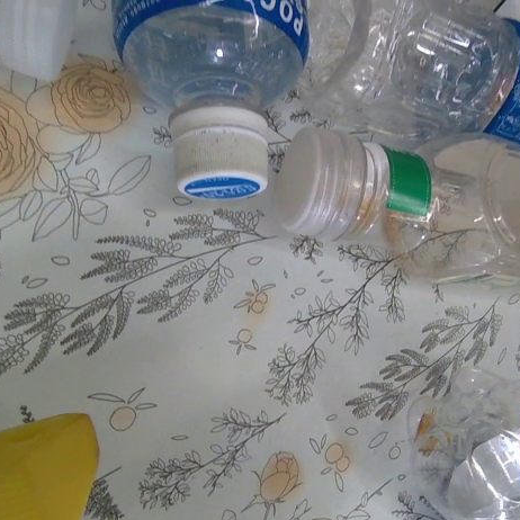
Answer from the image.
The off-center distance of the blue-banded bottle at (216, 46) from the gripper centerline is 1.0 inches left.
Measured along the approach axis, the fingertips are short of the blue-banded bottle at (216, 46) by 2.9 inches.
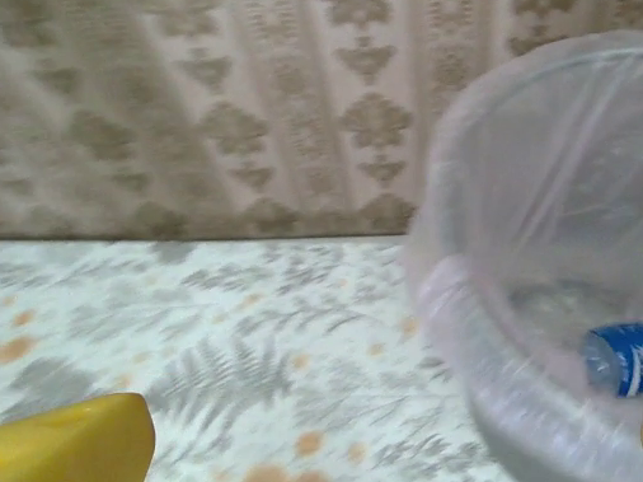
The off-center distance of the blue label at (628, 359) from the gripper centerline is 7.8 inches right.
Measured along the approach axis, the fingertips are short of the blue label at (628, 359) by 10.0 inches.
